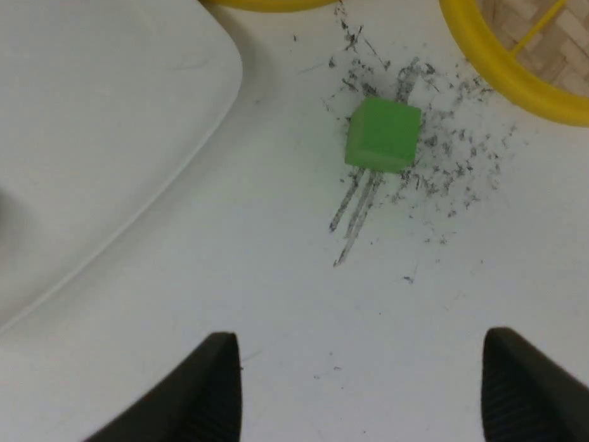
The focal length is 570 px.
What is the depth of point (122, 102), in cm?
33.2
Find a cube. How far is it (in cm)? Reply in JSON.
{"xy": [383, 127], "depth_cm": 33.9}
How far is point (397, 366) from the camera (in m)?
0.352
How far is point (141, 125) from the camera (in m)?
0.332
